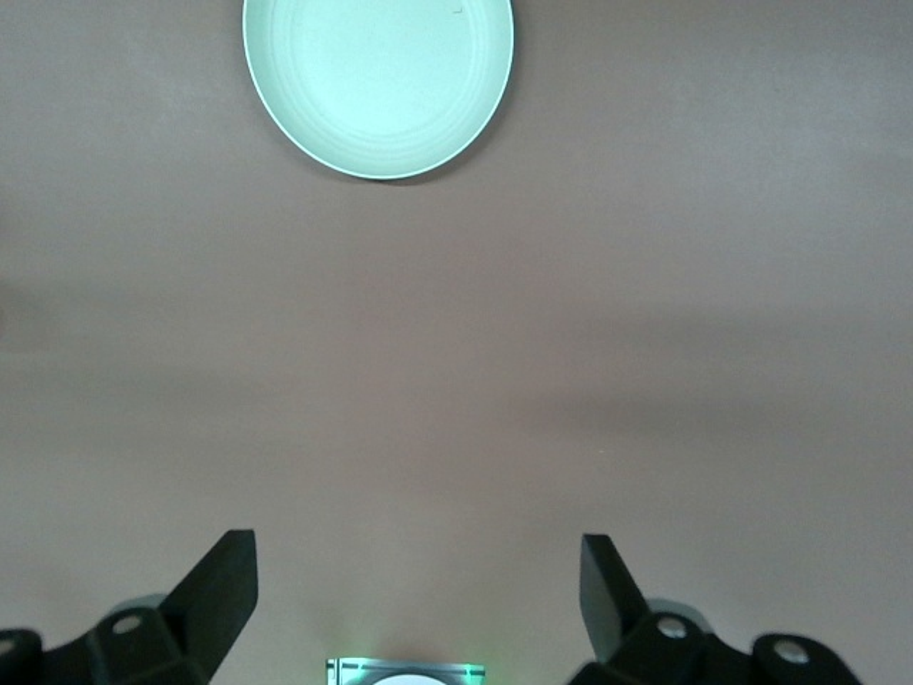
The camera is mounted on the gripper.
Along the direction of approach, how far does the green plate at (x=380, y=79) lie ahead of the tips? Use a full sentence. The approach depth from the fingertips to the green plate is about 35.4 cm.
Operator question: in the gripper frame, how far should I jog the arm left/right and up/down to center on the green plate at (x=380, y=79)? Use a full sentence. The alignment correction needed for the green plate at (x=380, y=79) in the gripper's own frame is 5.7 cm left and 25.5 cm up.
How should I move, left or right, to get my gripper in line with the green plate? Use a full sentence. Relative to the gripper, the green plate is on the left.
